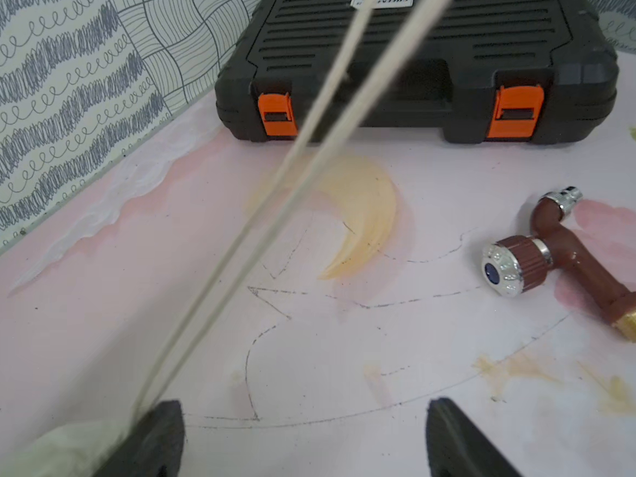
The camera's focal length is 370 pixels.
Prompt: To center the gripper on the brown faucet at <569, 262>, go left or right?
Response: Right.

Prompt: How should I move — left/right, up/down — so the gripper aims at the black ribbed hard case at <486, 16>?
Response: Right: 179 mm, then up: 85 mm.

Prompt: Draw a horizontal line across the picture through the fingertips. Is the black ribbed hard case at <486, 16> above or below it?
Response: Above.

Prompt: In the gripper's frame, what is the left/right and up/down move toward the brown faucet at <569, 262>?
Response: Right: 191 mm, then down: 62 mm.

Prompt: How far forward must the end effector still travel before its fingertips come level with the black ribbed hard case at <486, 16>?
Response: 341 mm.

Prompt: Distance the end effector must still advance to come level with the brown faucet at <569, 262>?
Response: 158 mm.

